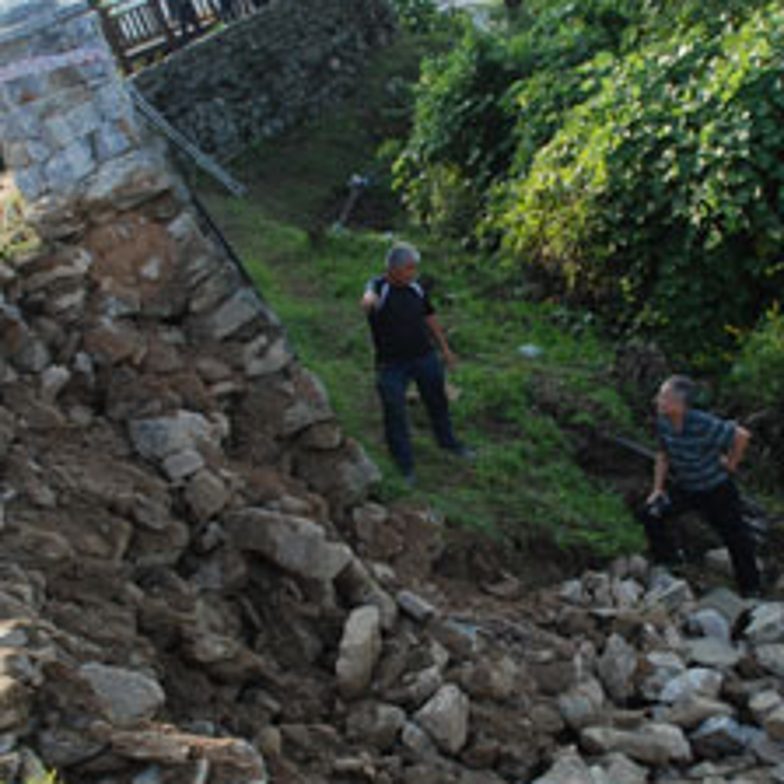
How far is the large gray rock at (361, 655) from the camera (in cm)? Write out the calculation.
Endpoints: (370, 604), (347, 695)
Physical span ≈ 39.0 cm
Span in the image = √((370 - 347)² + (695 - 604)²) = 94 px
Focal length ≈ 1290 px
Depth = focal length · physical span / span in the image = 1290 · 39.0 / 94 = 535.2 cm
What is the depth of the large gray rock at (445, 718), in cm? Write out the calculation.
Endpoints: (423, 703), (465, 745)
Physical span ≈ 23.9 cm
Span in the image = √((465 - 423)² + (745 - 703)²) = 59 px
Depth = focal length · physical span / span in the image = 1290 · 23.9 / 59 = 522.6 cm
